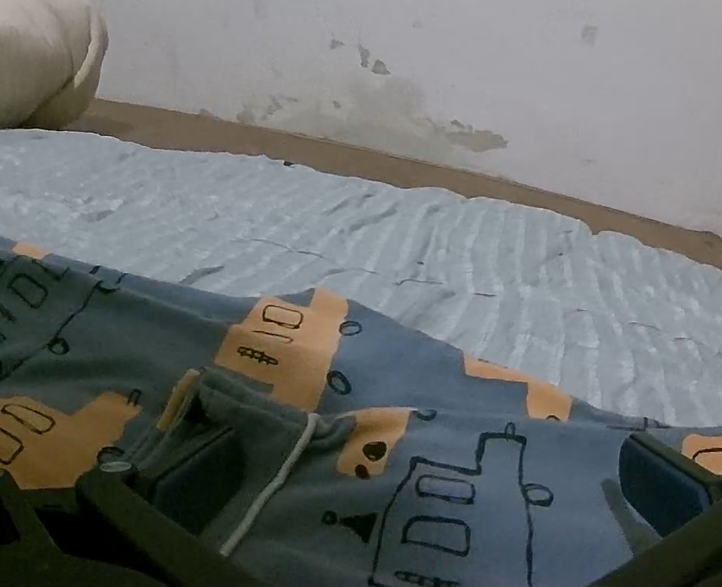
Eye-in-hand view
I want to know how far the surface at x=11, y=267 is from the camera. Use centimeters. 19.9
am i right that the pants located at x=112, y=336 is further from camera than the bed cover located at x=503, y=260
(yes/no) no
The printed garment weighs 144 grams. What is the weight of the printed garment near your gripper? 144 grams
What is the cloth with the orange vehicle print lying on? It is lying on a pale, striped, wrinkled bed cover.
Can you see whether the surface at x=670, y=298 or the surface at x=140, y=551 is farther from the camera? surface at x=670, y=298
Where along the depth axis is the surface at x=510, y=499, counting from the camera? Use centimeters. 14.6
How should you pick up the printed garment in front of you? Pinch a fold of fabric and lift gently
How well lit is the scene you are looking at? Rather dim, with muted colours
